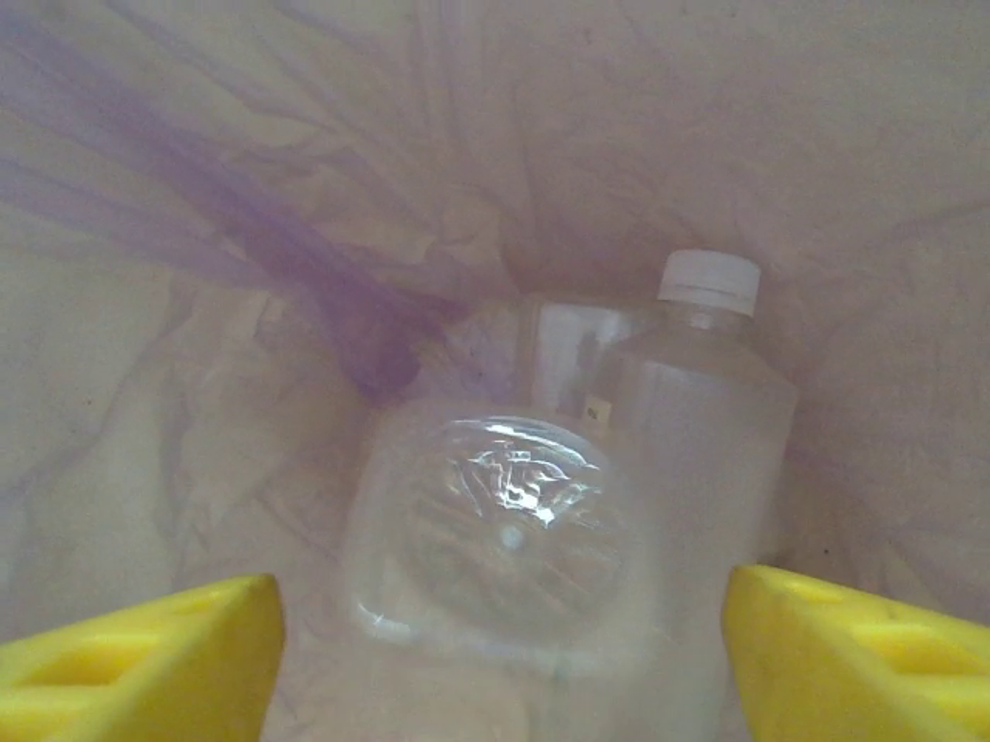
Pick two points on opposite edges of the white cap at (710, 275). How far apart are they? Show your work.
True size ≈ 1.5 cm
Opposite edges: (705, 304), (715, 253)
Size in pixels = sqrt((715 - 705)^2 + (304 - 253)^2) = 52 px
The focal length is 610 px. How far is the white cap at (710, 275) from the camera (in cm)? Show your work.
Depth = focal length * true size / size in pixels = 610 * 1.5 / 52 = 17.6 cm
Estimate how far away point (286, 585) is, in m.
0.231
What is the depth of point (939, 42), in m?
0.089
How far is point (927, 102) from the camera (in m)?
0.099
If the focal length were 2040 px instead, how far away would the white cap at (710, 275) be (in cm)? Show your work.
Depth = focal length * true size / size in pixels = 2040 * 1.5 / 52 = 58.8 cm
